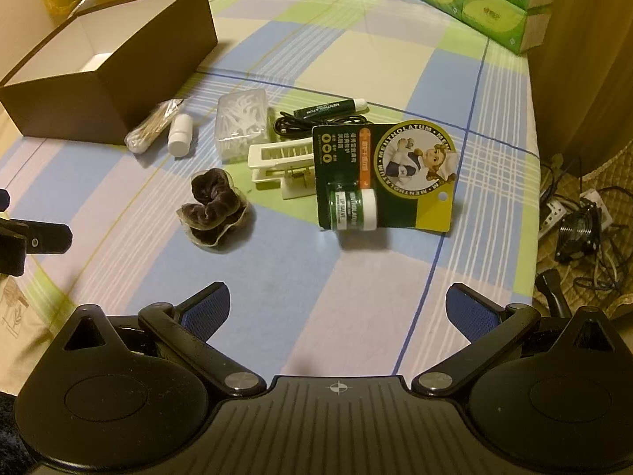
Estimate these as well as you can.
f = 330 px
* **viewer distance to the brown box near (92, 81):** 26.5 cm
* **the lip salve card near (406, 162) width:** 11.5 cm
